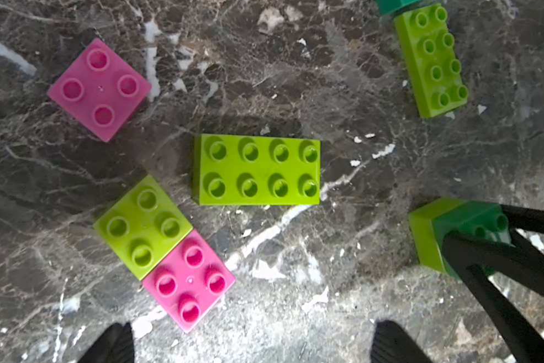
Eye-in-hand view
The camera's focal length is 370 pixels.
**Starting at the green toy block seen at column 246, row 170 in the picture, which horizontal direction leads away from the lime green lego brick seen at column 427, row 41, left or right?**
left

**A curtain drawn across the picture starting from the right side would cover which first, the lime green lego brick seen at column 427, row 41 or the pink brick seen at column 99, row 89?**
the lime green lego brick

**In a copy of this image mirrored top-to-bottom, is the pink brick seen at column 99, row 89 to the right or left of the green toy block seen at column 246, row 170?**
left

